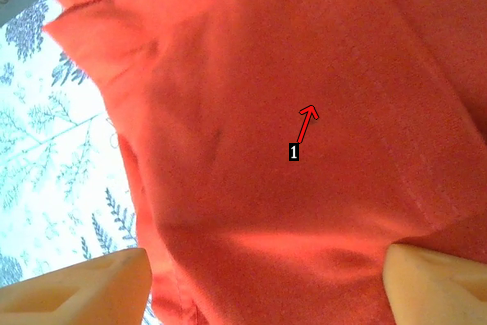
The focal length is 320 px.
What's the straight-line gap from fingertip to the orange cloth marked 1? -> 4.8 centimetres
